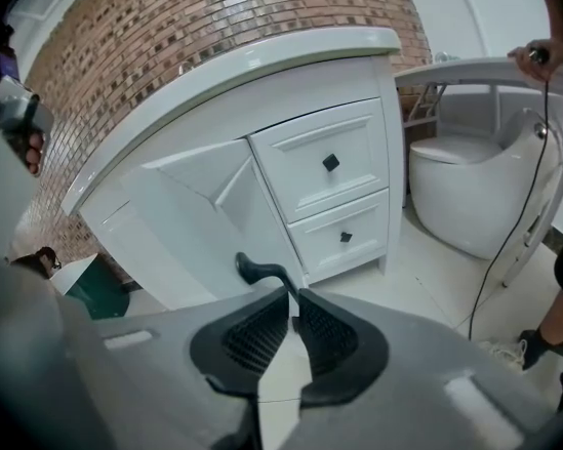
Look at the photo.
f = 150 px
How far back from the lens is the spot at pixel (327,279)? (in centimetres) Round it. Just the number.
69
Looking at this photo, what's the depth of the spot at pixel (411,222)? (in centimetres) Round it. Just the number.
71
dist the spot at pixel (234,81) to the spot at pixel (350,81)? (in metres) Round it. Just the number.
0.22
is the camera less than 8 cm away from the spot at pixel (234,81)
nope
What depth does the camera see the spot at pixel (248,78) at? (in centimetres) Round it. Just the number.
20
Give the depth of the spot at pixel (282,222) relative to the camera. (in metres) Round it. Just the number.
0.40
